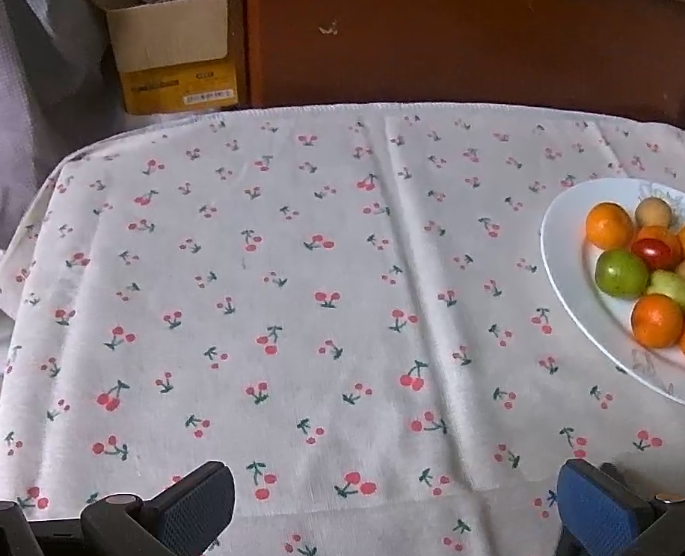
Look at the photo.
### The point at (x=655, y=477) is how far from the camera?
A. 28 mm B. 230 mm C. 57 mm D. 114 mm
B

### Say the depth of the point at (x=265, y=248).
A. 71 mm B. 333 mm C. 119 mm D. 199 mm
B

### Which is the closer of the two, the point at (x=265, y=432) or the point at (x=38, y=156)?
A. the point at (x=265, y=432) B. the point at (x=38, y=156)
A

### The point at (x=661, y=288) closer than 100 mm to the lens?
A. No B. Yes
A

